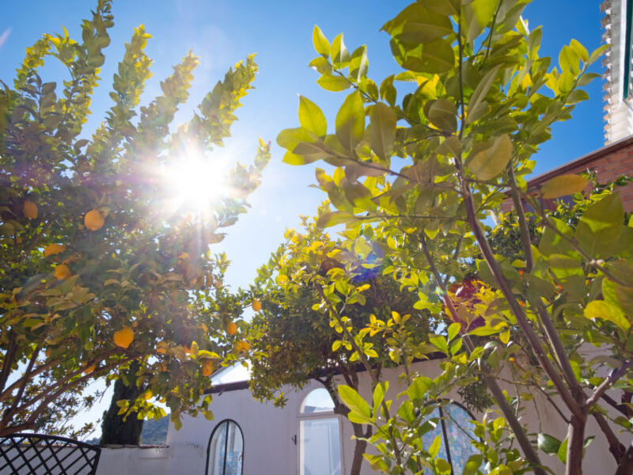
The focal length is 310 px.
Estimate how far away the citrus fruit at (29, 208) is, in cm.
156.9
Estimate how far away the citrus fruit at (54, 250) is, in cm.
140.0
